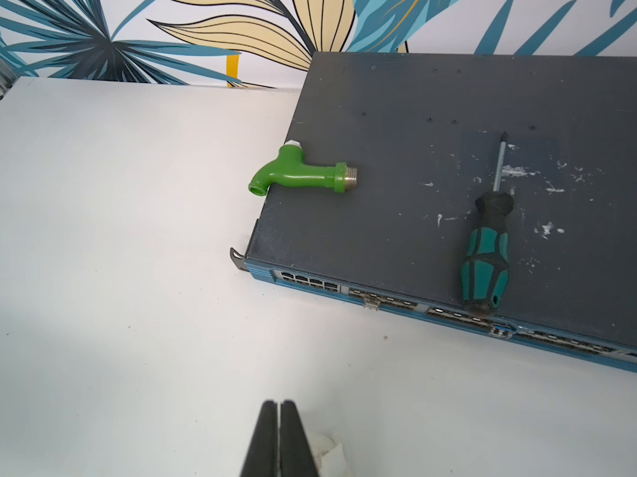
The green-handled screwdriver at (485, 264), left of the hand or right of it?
Right.
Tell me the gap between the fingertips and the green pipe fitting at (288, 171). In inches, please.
9.2 inches.
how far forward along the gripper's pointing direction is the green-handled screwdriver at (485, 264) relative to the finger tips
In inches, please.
5.1 inches.
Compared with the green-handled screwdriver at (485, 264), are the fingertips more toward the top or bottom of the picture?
Bottom.
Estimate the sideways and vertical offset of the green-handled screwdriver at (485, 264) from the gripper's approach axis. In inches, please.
5.9 inches to the right; 0.9 inches down.
